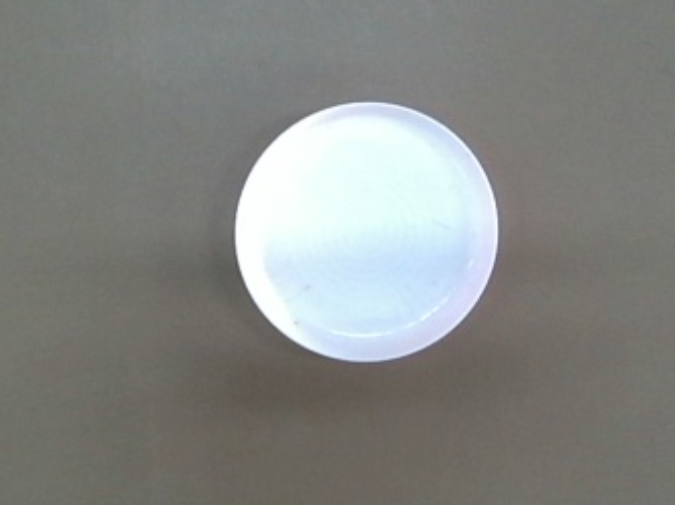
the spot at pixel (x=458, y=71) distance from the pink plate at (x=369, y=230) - 0.128 m.
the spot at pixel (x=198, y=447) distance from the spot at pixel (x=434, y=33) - 0.353 m.
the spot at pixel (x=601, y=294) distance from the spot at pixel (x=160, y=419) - 0.346 m.
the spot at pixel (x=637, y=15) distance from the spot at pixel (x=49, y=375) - 0.501 m.
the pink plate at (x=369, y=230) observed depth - 0.566 m.
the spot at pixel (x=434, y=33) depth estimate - 0.547 m.
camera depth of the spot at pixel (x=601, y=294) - 0.586 m.
